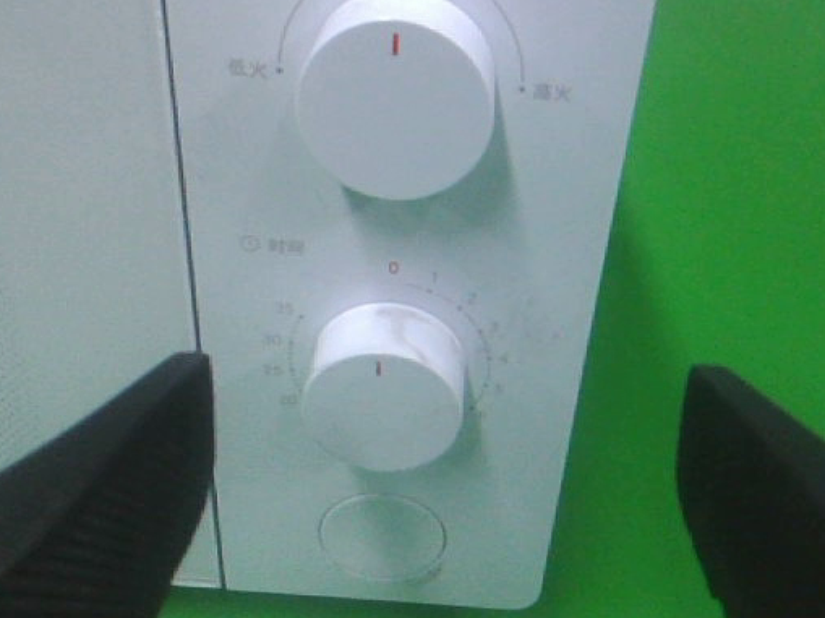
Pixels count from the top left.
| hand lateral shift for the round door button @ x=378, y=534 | 2 centimeters left |
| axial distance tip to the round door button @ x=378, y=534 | 7 centimeters |
